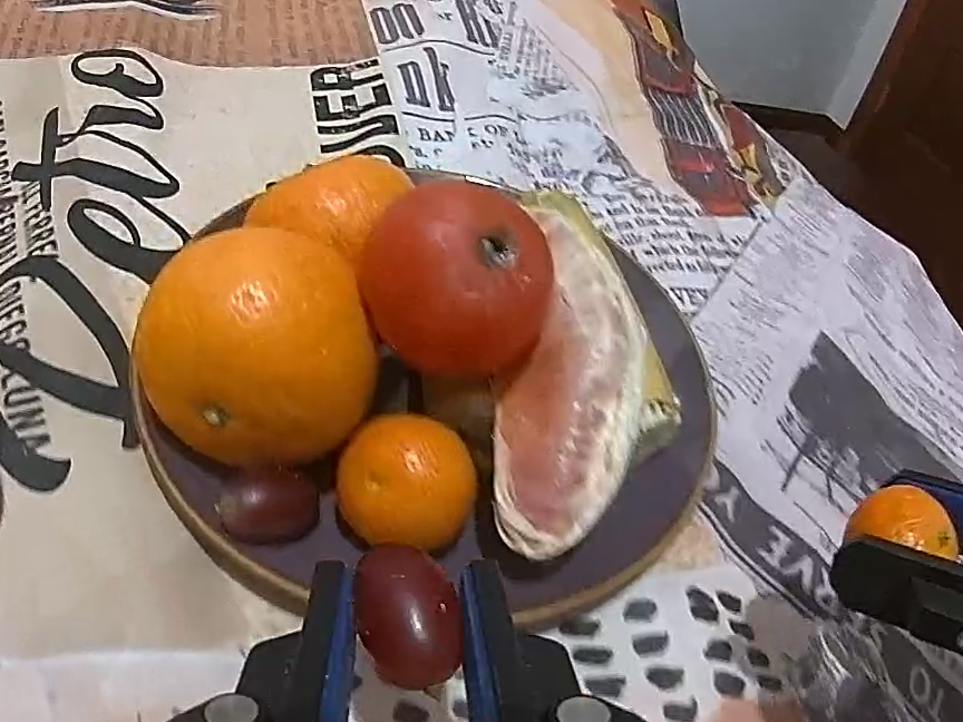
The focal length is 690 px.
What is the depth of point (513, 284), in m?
0.156
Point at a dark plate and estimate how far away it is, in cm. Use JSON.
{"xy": [682, 459], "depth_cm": 20.9}
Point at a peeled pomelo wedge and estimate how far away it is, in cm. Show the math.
Location: (574, 417)
Endpoints: (516, 373), (647, 392)
Size in the image = √((647 - 516)² + (392 - 373)²) = 132 px
True size ≈ 3.5 cm
Depth = focal length · true size / size in the image = 690 · 3.5 / 132 = 18.3 cm
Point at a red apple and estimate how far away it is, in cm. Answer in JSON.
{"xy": [454, 276], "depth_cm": 15.3}
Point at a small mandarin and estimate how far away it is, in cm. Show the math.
Location: (405, 479)
Endpoints: (336, 472), (478, 492)
Size in the image = √((478 - 336)² + (492 - 472)²) = 143 px
True size ≈ 3.7 cm
Depth = focal length · true size / size in the image = 690 · 3.7 / 143 = 17.9 cm
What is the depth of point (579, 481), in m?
0.168
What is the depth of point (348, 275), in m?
0.174
